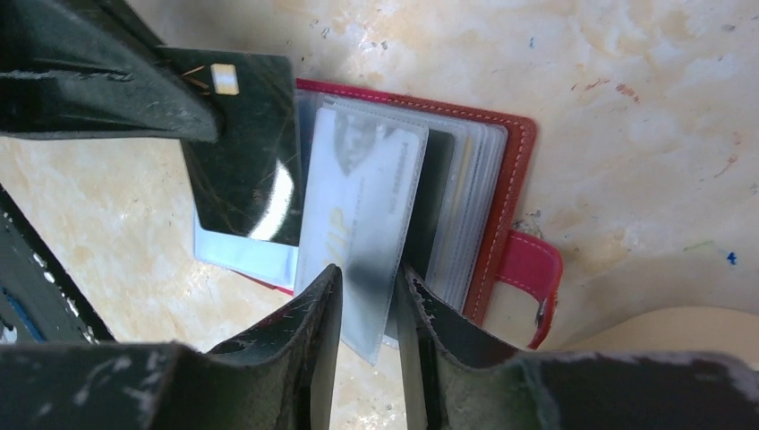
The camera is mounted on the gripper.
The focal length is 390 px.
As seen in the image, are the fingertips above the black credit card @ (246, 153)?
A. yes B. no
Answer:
B. no
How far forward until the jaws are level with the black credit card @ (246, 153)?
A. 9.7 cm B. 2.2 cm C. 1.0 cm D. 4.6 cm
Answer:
D. 4.6 cm
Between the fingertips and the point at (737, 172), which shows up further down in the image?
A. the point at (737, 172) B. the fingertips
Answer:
B. the fingertips
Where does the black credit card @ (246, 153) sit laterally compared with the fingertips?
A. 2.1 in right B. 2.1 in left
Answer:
B. 2.1 in left
